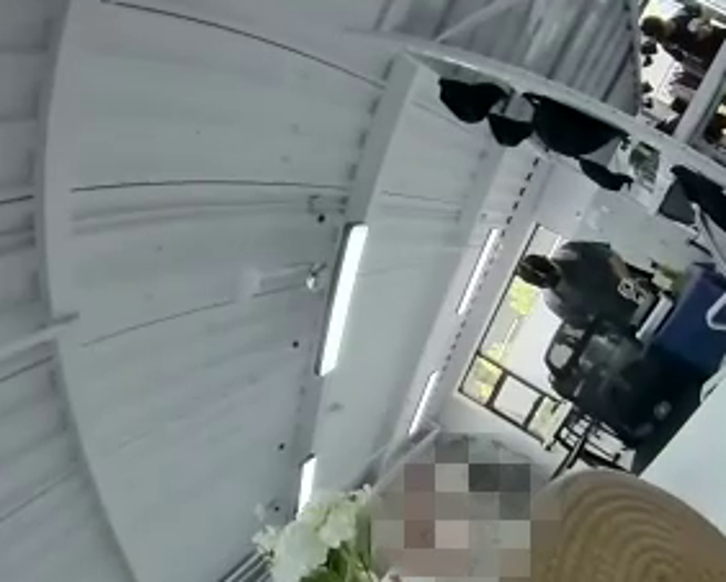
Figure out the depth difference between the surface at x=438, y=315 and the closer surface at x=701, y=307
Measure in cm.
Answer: 363 cm
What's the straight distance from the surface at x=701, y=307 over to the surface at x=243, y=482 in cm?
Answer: 371 cm
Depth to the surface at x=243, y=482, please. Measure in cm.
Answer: 335 cm
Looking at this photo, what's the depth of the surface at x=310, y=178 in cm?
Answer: 263 cm
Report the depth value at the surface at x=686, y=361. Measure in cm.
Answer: 112 cm
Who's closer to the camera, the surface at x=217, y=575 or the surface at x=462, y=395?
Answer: the surface at x=217, y=575
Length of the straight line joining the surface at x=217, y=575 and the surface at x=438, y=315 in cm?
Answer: 387 cm
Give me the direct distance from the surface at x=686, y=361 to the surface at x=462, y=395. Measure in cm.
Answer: 434 cm
